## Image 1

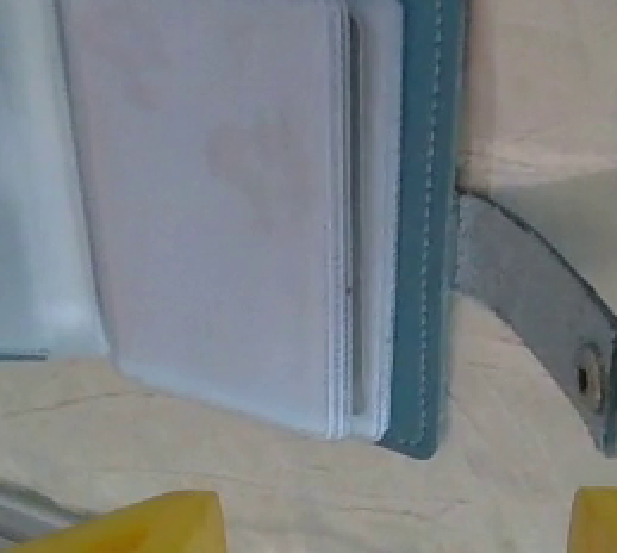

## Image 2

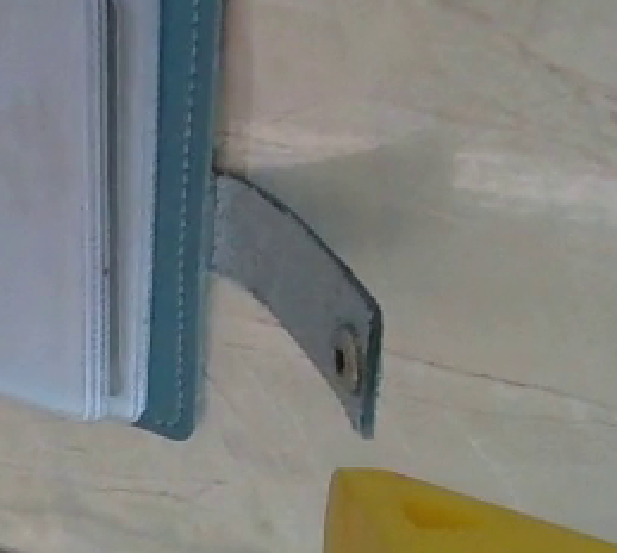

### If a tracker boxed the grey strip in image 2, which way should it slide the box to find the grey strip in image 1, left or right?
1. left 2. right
2

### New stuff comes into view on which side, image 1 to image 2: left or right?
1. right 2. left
1

